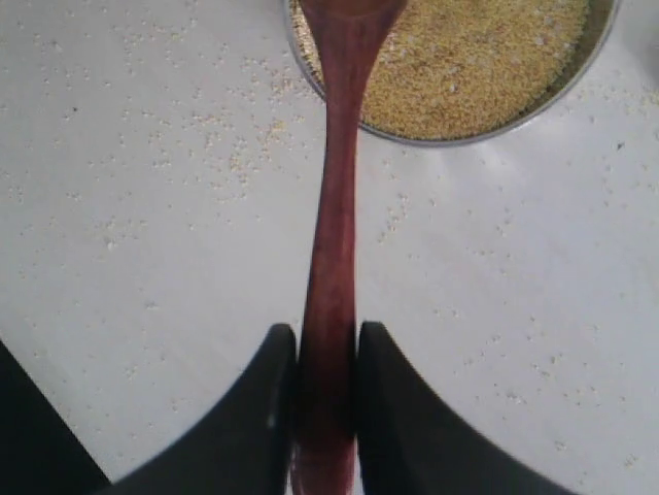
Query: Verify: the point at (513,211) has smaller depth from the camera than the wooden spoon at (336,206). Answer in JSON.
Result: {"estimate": false}
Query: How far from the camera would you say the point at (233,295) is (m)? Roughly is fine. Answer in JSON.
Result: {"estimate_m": 0.30}
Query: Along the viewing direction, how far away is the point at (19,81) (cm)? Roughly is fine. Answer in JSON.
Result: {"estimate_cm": 32}
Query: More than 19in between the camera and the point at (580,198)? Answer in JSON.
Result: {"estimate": false}
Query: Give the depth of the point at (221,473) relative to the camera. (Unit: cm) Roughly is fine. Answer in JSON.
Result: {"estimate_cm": 6}
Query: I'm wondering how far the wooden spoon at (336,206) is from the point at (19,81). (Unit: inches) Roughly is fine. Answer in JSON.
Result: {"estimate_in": 12}
